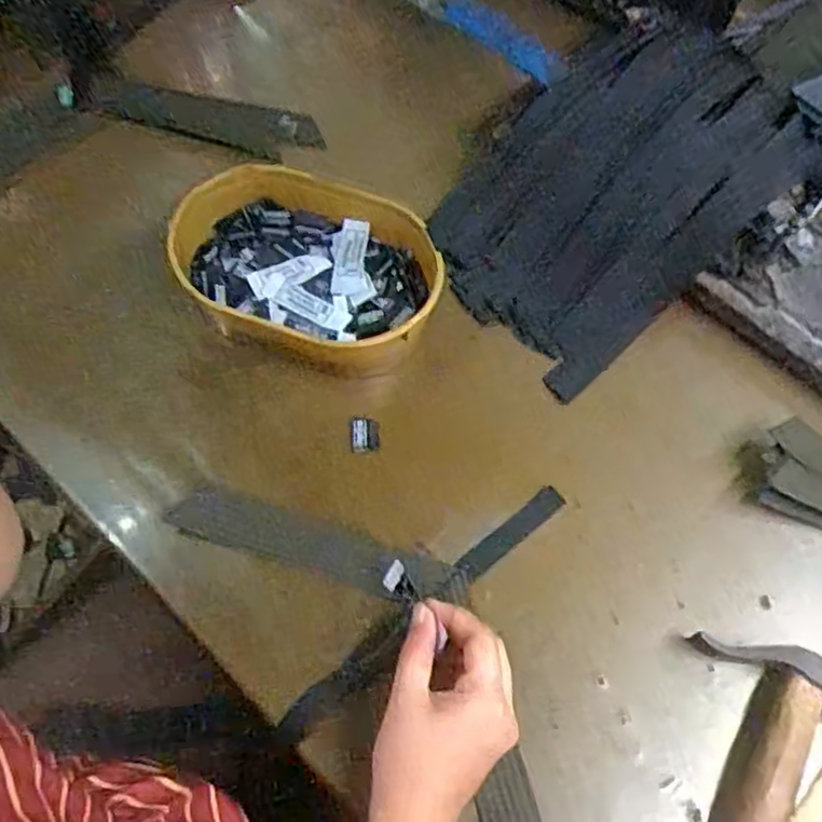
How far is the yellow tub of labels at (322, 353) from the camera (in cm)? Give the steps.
Edges: (170, 216), (437, 305)
True span: about 20.3 cm
Span in pixels = sqrt((437 - 170)^2 + (305 - 216)^2) = 281 px
Focal length: about 730 px
Distance = focal length * true span / span in pixels = 730 * 20.3 / 281 = 52.7 cm
